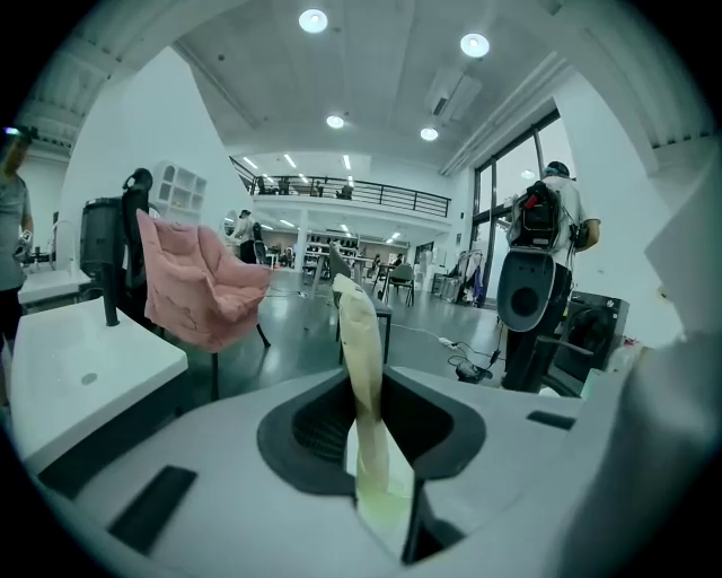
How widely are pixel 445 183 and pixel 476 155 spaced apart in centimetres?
185.7

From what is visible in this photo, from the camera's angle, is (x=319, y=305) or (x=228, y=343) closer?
(x=228, y=343)

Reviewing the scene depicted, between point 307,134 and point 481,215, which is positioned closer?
point 481,215

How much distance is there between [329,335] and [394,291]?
11.171ft

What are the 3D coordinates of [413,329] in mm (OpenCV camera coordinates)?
(611, 534, 2022)

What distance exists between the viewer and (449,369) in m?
1.20

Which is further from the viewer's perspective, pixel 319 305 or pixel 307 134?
pixel 307 134

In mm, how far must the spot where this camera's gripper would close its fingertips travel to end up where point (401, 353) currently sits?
1421

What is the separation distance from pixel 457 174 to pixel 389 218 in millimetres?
3083

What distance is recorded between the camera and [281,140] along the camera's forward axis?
504.4 centimetres

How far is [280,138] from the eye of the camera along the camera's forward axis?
493.9cm

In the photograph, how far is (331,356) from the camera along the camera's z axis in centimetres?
119.9

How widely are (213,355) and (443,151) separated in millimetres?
7439

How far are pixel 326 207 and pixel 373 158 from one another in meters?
2.71

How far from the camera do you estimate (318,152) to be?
5680 mm

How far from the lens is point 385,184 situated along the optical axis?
572.5cm

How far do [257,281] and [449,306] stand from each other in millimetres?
3878

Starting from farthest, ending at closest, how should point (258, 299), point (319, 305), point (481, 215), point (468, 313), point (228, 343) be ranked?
point (481, 215) → point (468, 313) → point (319, 305) → point (258, 299) → point (228, 343)

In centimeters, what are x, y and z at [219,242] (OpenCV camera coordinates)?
(-105.4, -32.0, 100.1)

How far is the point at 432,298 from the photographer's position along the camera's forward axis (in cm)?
450.7

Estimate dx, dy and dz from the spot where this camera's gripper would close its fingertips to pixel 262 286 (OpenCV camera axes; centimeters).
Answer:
(-65.4, -5.2, 87.7)

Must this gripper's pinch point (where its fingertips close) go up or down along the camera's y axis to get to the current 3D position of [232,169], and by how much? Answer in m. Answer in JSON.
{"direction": "up", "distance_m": 2.600}

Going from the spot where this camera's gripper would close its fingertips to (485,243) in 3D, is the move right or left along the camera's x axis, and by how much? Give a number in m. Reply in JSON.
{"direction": "right", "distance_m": 3.277}

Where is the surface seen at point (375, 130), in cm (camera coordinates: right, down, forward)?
(37.3, -526.4, 455.1)

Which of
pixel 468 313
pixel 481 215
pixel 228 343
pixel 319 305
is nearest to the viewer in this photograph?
pixel 228 343

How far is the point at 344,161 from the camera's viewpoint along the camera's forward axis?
19.647ft

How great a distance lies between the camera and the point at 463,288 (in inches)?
162.78
